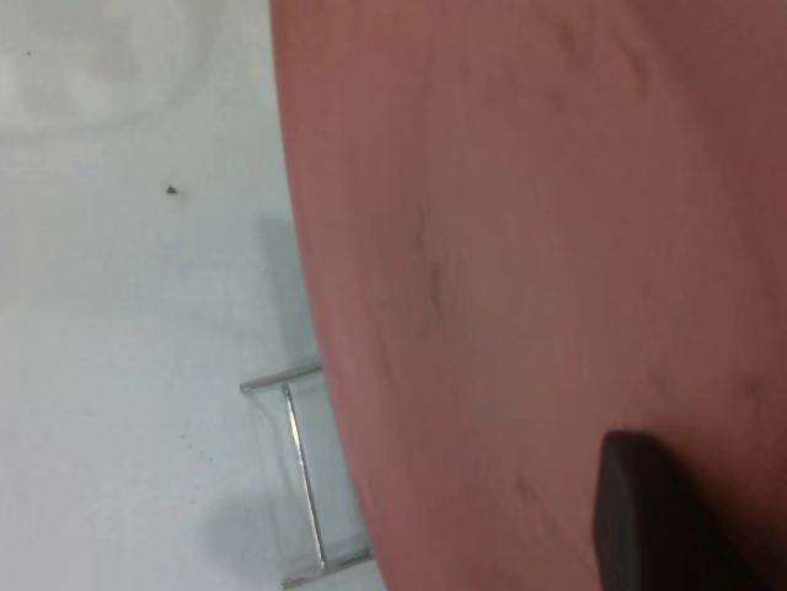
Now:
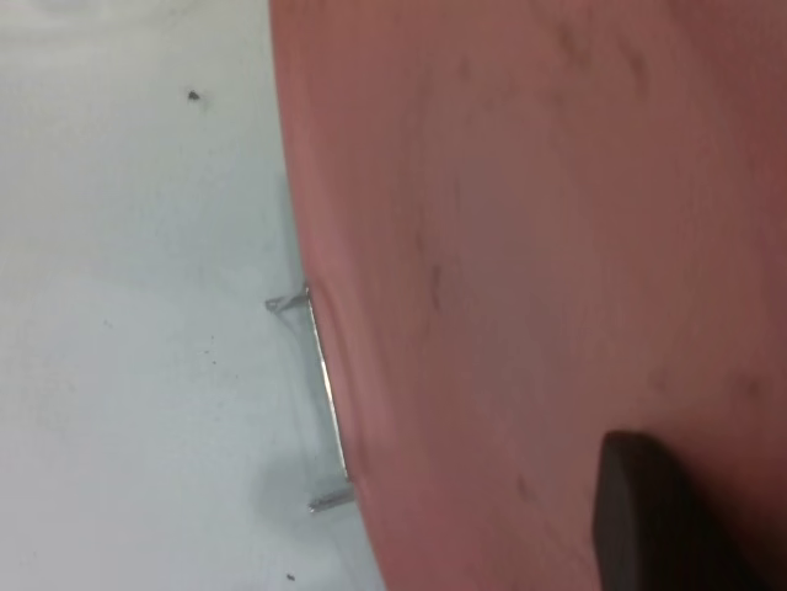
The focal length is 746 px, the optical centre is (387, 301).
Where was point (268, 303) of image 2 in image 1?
[243, 387]
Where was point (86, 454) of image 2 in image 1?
[66, 541]
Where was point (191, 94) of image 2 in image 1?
[169, 189]
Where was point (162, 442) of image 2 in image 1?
[140, 527]
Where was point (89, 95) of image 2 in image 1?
[71, 190]
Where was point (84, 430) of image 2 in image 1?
[64, 517]
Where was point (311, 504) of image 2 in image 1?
[282, 582]
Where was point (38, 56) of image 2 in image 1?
[22, 153]
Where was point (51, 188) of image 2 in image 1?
[33, 281]
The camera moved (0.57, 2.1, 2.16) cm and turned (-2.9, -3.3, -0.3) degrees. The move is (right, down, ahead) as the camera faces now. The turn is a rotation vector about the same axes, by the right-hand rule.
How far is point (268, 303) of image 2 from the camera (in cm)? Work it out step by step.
In image 1: (243, 387)
Lens distortion: small
Without the rotation = (243, 387) rotated by (2.9, 3.3, 0.3) degrees = (287, 348)
Parallax in y = 348 − 303 = 45 px
Pixels from centre = 348 − 301 = 47 px
Depth = (focal length × move down − pixels from centre × move ahead) ÷ parallax = (746 × 2.1 − 47 × 2.16) ÷ 45 = (1566.6 − 101.52) ÷ 45 = 1465.08 ÷ 45 = 32.6 cm
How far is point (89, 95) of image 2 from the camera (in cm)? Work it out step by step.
In image 1: (71, 190)
Lens distortion: small
Without the rotation = (71, 190) rotated by (2.9, 3.3, 0.3) degrees = (119, 152)
Parallax in y = 152 − 95 = 57 px
Pixels from centre = 152 − 301 = -149 px
Depth = (focal length × move down − pixels from centre × move ahead) ÷ parallax = (746 × 2.1 − (-149) × 2.16) ÷ 57 = (1566.6 − (-321.84)) ÷ 57 = 1888.44 ÷ 57 = 33.1 cm
